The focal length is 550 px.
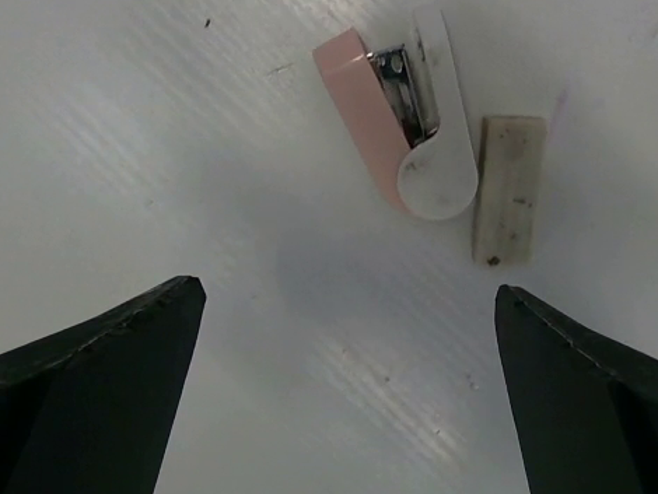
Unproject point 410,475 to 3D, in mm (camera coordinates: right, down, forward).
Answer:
(36, 101, 243)

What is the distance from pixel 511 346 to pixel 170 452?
0.178 m

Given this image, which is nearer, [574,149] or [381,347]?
[574,149]

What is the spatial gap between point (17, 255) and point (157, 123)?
0.080 m

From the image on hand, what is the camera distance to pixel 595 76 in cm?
18.2

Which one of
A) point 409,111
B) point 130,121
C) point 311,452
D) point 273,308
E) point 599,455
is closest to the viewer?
point 599,455

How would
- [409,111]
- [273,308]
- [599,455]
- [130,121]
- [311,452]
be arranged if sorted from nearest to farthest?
[599,455]
[409,111]
[130,121]
[273,308]
[311,452]

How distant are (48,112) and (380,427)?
179 mm

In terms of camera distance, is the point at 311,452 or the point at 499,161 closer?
the point at 499,161

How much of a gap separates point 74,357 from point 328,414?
0.158m

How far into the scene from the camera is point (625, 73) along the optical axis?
0.180 meters

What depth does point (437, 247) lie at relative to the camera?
207 millimetres

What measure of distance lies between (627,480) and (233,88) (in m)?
0.167

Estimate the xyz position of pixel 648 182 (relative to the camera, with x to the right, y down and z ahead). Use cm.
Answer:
(11.7, -2.3, 19.2)

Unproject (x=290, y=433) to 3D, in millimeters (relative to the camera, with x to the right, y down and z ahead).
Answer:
(-16, 80, 241)

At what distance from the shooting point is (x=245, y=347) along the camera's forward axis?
229 millimetres

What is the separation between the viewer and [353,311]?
0.719 feet

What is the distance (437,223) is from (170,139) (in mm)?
103

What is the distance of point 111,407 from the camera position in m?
0.105

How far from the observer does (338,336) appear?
22.3cm

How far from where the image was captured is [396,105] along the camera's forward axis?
171mm

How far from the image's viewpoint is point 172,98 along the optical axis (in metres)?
0.197

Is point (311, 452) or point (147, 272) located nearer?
point (147, 272)
